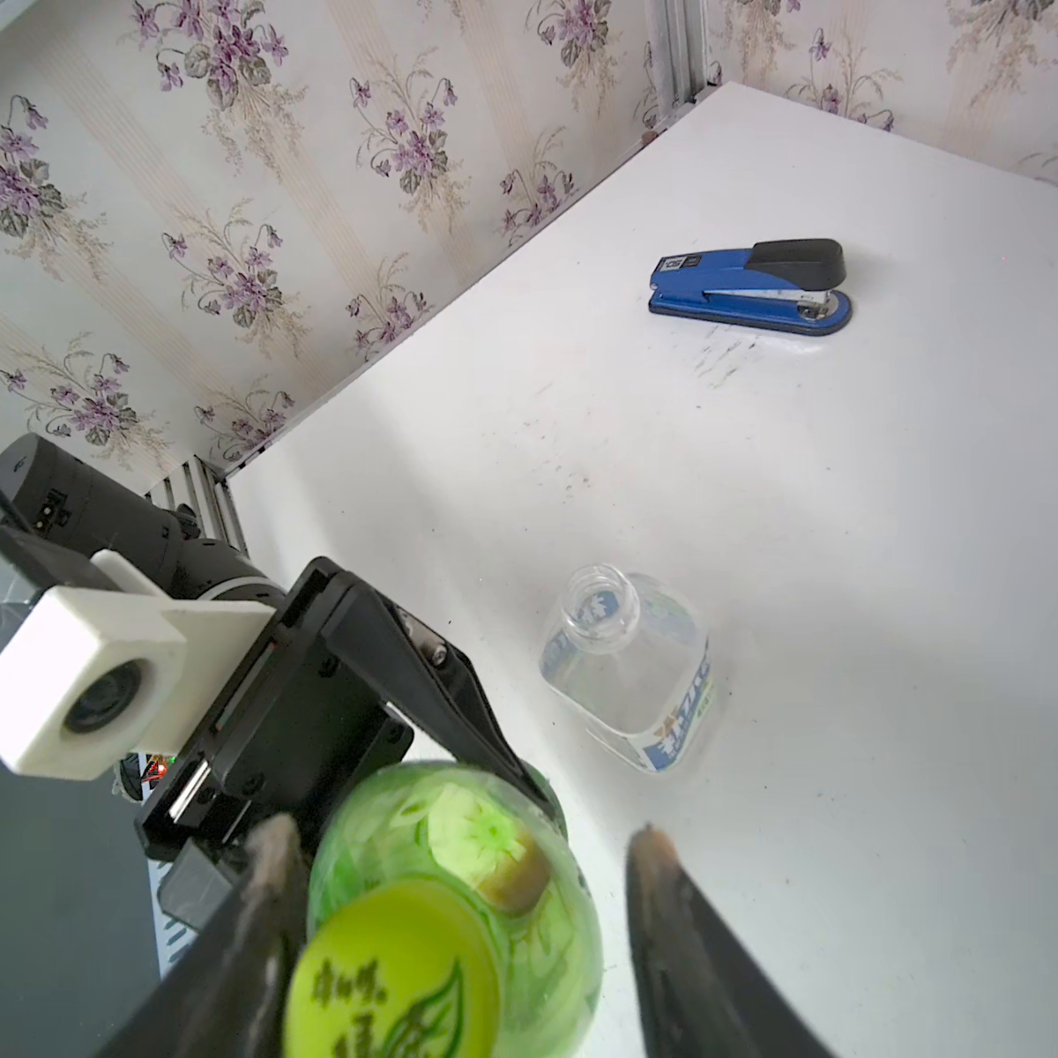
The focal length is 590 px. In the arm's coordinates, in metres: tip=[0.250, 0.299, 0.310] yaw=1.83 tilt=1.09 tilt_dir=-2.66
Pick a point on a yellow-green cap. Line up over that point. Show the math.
Yellow-green cap: at (393, 989)
Spot straight below the gripper: (525, 883)
Gap right in the image ≈ -0.003 m
Gap up in the image ≈ -0.015 m
Image right, in the arm's axes = (cos(yaw), sin(yaw)) = (cos(1.83), sin(1.83)) = (-0.256, 0.967)
Image up, in the arm's axes = (-sin(yaw), cos(yaw)) = (-0.967, -0.256)
Move = gap right × image right + gap up × image up = -0.003 × (-0.256, 0.967) + (-0.015) × (-0.967, -0.256) = (0.015, 0.001) m
Goal = tip + move = (0.250, 0.299) + (0.015, 0.001) = (0.265, 0.300) m
Length of the move = √(0.015² + 0.001²) = 0.015 m
Already lined up (within 0.02 m)? 0.015 < 0.02, so yes
